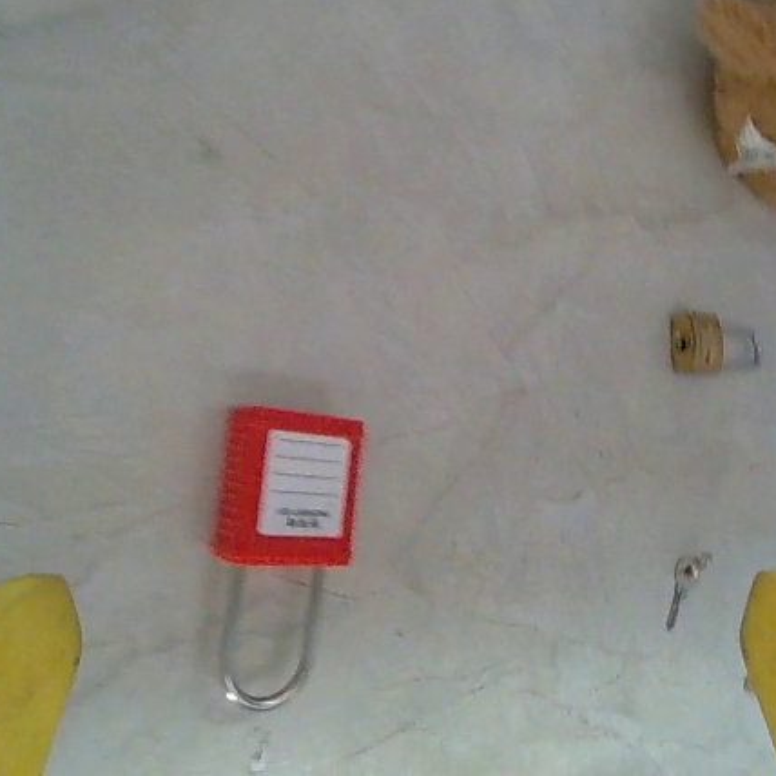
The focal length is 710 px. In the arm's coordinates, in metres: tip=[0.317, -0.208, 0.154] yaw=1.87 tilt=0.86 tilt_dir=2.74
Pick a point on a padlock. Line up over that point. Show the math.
Padlock: pixel (285, 483)
Where the gripper would land: (120, 533)
Error right in the image ≈ 0.040 m
Error up in the image ≈ 0.013 m
Image right, in the arm's axes = (cos(yaw), sin(yaw)) = (cos(1.87), sin(1.87)) = (-0.295, 0.956)
Image up, in the arm's axes = (-sin(yaw), cos(yaw)) = (-0.956, -0.295)
Move = error right * image right + error up * image up = 0.040 * (-0.295, 0.956) + 0.013 * (-0.956, -0.295) = (-0.024, 0.034) m
New position = tip + move = (0.317, -0.208) + (-0.024, 0.034) = (0.293, -0.174) m
Length of the move = sqrt((-0.024)^2 + 0.034^2) = 0.042 m
Lined up to begin with (within 0.02 m)? 0.042 >= 0.02, so no
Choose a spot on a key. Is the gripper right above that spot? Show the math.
Key: pixel (686, 586)
Where the gripper would land: (120, 533)
Error right in the image ≈ 0.264 m
Error up in the image ≈ -0.043 m
Image right, in the arm's axes = (cos(yaw), sin(yaw)) = (cos(1.87), sin(1.87)) = (-0.295, 0.956)
Image up, in the arm's axes = (-sin(yaw), cos(yaw)) = (-0.956, -0.295)
Move = error right * image right + error up * image up = 0.264 * (-0.295, 0.956) + (-0.043) * (-0.956, -0.295) = (-0.037, 0.265) m
New position = tip + move = (0.317, -0.208) + (-0.037, 0.265) = (0.280, 0.057) m
Length of the move = sqrt((-0.037)^2 + 0.265^2) = 0.268 m
Lined up (within 0.02 m)? 0.268 >= 0.02, so no
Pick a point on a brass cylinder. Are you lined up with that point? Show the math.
Brass cylinder: pixel (713, 343)
Where the gripper would land: (120, 533)
Error right in the image ≈ 0.271 m
Error up in the image ≈ 0.074 m
Image right, in the arm's axes = (cos(yaw), sin(yaw)) = (cos(1.87), sin(1.87)) = (-0.295, 0.956)
Image up, in the arm's axes = (-sin(yaw), cos(yaw)) = (-0.956, -0.295)
Move = error right * image right + error up * image up = 0.271 * (-0.295, 0.956) + 0.074 * (-0.956, -0.295) = (-0.151, 0.237) m
New position = tip + move = (0.317, -0.208) + (-0.151, 0.237) = (0.166, 0.029) m
Length of the move = sqrt((-0.151)^2 + 0.237^2) = 0.281 m
Lined up (within 0.02 m)? 0.281 >= 0.02, so no
